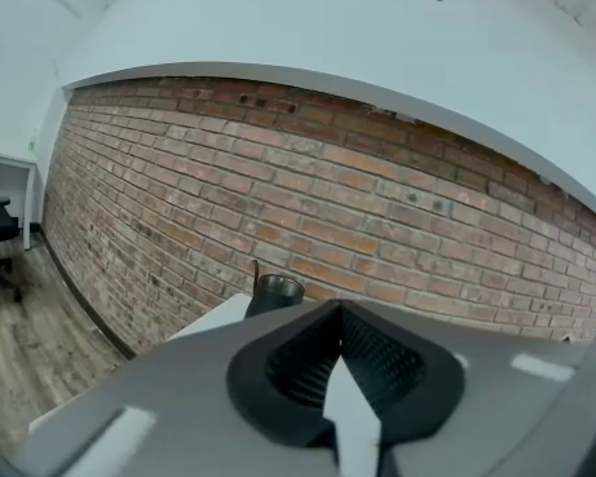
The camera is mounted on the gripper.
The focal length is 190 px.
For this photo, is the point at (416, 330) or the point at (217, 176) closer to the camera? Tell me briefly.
The point at (416, 330), by the look of it.
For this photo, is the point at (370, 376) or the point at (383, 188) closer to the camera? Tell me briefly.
The point at (370, 376), by the look of it.
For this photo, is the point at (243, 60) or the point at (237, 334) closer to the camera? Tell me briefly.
The point at (237, 334), by the look of it.
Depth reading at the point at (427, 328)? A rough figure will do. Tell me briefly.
It's 7cm away.
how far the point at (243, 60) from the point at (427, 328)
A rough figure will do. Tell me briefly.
My estimate is 70cm.
